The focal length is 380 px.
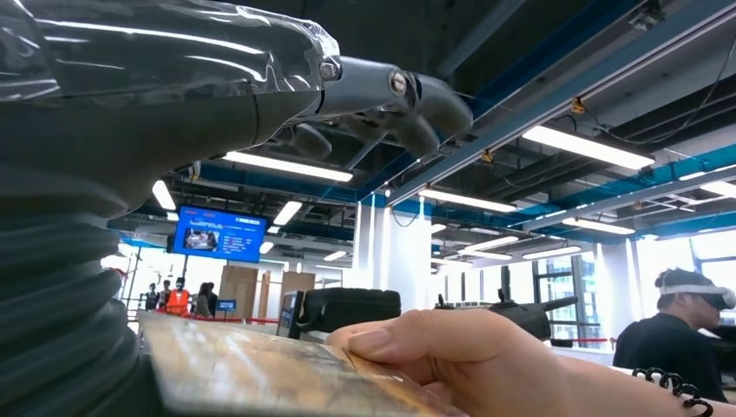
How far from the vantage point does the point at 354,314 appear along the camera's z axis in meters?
0.931

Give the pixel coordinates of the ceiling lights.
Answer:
[587,147]
